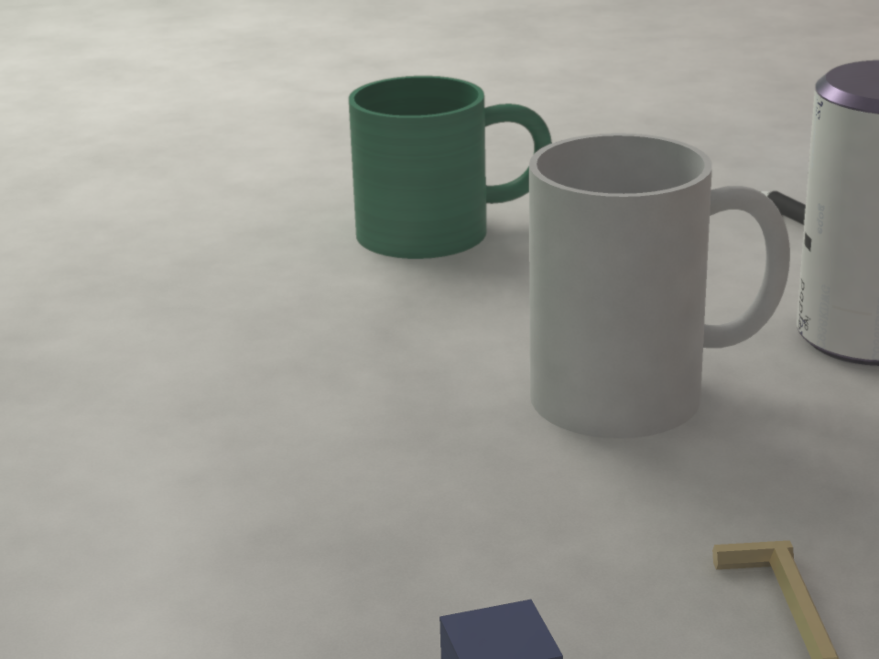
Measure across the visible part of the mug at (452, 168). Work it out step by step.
Actual span ~ 9.7 cm
Opposite edges: (447, 77), (457, 253)
Apparent span = sqrt((457 - 447)**2 + (253 - 77)**2) = 176 px
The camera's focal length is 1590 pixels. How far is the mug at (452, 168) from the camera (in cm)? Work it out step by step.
Distance = focal length * actual span / apparent span = 1590 * 9.7 / 176 = 87.6 cm
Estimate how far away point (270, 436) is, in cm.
66.4
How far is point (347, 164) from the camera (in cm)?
95.6
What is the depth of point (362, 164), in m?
0.818
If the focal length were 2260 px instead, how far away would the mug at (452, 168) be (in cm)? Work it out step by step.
Distance = focal length * actual span / apparent span = 2260 * 9.7 / 176 = 124.6 cm
